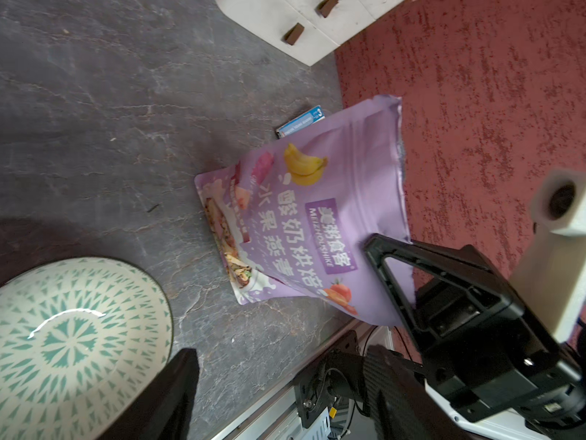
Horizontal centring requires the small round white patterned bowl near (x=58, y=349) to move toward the right.
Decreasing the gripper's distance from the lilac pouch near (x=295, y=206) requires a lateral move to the right.
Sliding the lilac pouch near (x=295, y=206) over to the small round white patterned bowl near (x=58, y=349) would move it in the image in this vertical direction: down.
